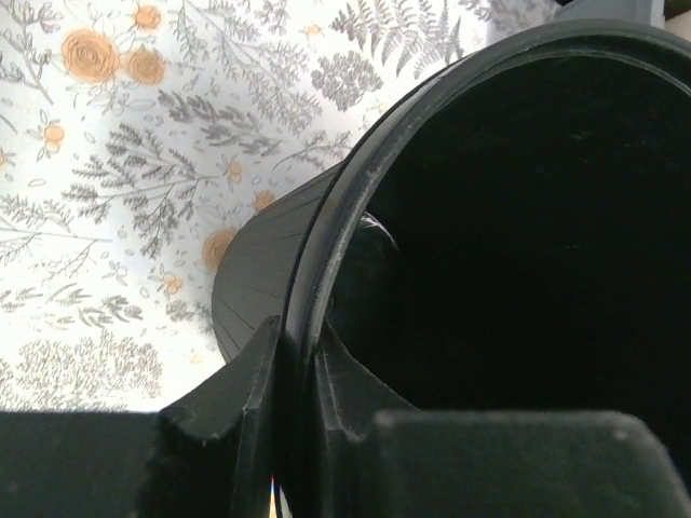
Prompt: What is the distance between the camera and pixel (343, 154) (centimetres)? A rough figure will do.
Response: 44

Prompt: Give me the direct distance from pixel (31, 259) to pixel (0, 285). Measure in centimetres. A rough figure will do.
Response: 3

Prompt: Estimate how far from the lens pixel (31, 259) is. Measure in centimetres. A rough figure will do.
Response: 32

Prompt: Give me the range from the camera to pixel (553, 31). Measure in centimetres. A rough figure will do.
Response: 15

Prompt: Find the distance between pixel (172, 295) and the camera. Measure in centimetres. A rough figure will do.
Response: 37

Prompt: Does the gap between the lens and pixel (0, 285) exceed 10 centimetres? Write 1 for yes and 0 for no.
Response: 1

